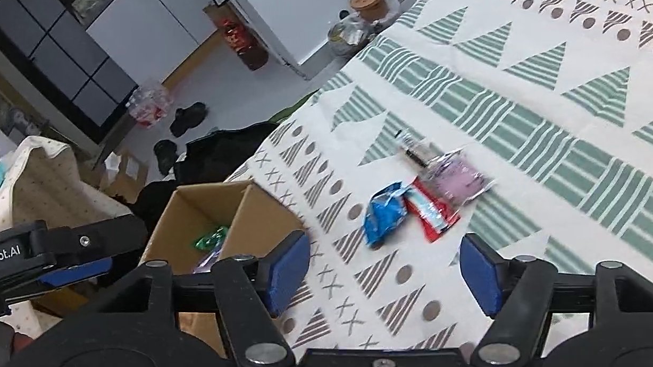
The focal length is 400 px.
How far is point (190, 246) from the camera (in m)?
0.424
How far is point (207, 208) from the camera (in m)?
0.432
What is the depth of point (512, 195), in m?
0.315
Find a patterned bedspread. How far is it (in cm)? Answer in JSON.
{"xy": [627, 107], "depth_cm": 30.0}
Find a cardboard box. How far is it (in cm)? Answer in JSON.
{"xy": [196, 210], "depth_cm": 44.1}
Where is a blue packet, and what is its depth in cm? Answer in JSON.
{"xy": [385, 210], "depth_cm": 34.0}
